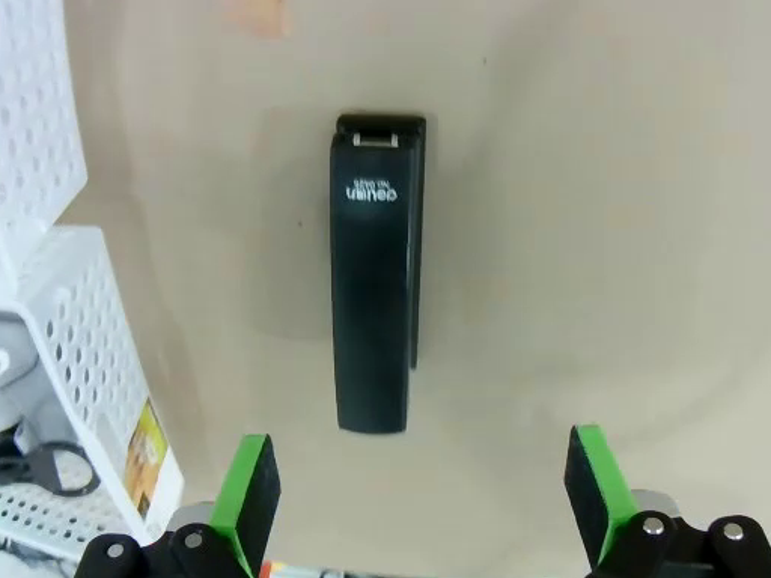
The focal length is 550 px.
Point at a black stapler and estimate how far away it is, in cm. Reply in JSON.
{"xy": [375, 149], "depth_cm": 16.8}
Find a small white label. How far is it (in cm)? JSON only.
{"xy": [369, 190], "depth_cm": 17.2}
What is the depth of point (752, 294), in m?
0.232
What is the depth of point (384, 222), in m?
0.176
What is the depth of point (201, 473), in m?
0.320
